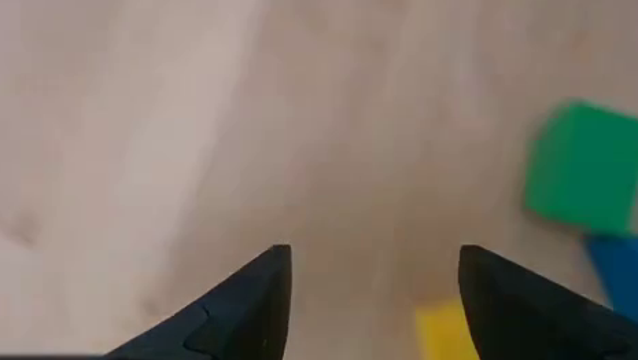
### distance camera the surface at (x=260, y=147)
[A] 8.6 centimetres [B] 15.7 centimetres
[B]

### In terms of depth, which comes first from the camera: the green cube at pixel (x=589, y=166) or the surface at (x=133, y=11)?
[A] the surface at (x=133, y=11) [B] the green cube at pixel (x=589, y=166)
[B]

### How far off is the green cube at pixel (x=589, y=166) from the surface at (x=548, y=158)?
1.4 centimetres

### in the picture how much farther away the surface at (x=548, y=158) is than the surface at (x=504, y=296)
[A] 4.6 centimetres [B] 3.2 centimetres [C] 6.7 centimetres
[C]

